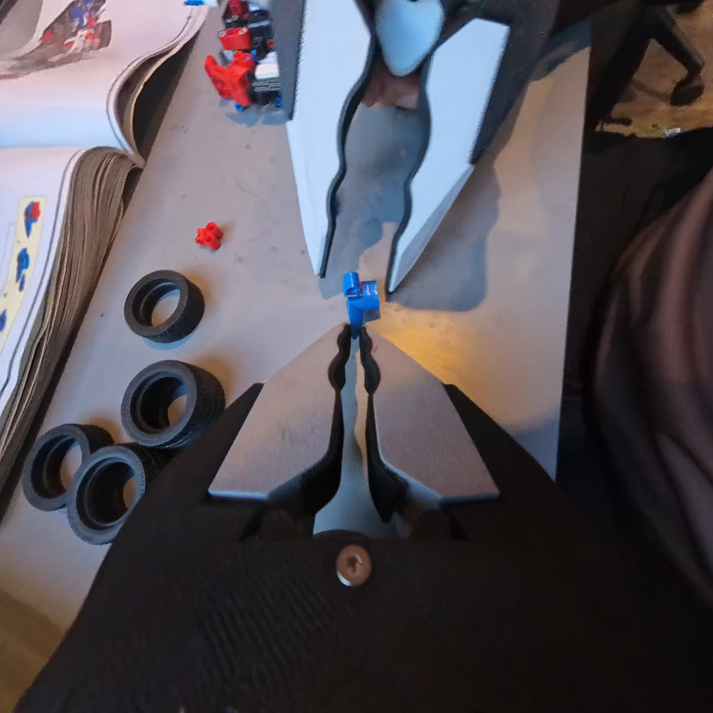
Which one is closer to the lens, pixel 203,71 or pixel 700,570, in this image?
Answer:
Pixel 700,570
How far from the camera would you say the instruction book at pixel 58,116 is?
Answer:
21.0 cm
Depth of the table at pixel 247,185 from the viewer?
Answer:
20.4 cm
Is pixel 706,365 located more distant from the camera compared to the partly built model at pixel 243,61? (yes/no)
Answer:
No
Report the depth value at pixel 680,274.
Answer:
15.2 cm
